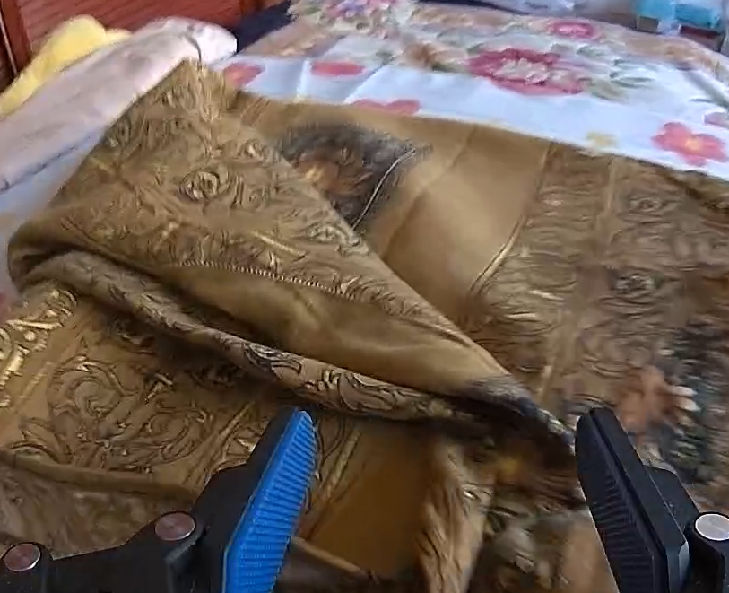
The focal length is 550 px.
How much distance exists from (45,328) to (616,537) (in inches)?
8.35

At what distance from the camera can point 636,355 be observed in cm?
18.3

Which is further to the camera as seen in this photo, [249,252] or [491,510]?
[249,252]

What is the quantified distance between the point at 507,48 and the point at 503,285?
1040 millimetres

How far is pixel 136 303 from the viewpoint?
207 mm

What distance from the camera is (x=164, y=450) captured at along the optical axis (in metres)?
0.173

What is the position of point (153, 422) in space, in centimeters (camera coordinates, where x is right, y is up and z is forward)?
(-7.5, -4.4, 18.2)

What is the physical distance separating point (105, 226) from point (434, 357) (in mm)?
160

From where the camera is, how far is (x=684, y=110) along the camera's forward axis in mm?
867

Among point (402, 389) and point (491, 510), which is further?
point (402, 389)

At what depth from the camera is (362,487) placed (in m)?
0.159

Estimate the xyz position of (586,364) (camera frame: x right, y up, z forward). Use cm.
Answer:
(7.8, -2.5, 18.5)

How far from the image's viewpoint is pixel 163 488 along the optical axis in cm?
16.1

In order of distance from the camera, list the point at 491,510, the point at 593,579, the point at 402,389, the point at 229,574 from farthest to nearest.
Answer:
1. the point at 402,389
2. the point at 491,510
3. the point at 593,579
4. the point at 229,574

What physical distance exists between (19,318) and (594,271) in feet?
0.796

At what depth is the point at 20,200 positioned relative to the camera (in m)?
0.351

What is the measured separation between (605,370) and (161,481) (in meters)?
0.154

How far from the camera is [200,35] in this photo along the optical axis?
0.468 m

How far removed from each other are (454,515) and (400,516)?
1.7 cm

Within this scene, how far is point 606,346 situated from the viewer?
189 mm

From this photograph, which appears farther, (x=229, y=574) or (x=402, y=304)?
(x=402, y=304)

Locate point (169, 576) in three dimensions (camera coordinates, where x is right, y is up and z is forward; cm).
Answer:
(-2.9, -3.9, 6.8)

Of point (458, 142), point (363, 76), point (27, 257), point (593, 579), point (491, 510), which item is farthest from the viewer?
point (363, 76)
